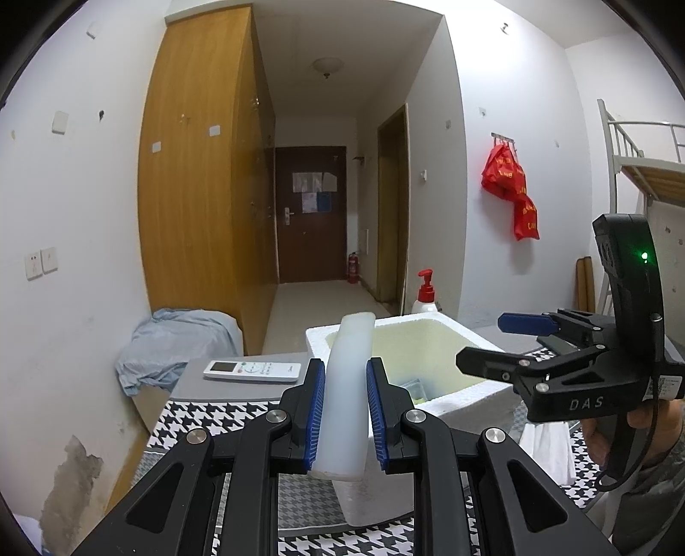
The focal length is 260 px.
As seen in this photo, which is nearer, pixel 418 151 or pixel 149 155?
pixel 149 155

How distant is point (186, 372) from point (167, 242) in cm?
103.7

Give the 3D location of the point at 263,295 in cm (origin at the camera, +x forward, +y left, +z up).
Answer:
(225.3, 71.8, 1.8)

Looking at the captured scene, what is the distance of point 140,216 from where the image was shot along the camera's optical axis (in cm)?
106.7

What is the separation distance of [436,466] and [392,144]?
9.486 feet

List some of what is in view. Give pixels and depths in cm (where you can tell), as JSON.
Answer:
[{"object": "counter", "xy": [193, 424]}, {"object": "white remote", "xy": [253, 370], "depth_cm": 44.9}]

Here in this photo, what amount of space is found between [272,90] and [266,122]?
1.599 ft

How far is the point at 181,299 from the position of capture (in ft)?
4.141

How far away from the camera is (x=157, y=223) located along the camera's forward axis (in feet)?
3.628

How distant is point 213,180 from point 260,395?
3.774 feet

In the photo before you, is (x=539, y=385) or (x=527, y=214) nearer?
(x=539, y=385)

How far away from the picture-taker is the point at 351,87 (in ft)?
7.371

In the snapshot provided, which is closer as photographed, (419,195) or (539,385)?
(539,385)

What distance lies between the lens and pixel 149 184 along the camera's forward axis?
3.366 ft

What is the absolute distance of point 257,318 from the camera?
74.17 inches

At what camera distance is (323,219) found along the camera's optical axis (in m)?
3.665

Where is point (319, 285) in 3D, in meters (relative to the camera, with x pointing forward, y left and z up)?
(3.764, 0.356, 0.182)

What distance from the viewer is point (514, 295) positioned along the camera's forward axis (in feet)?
4.944
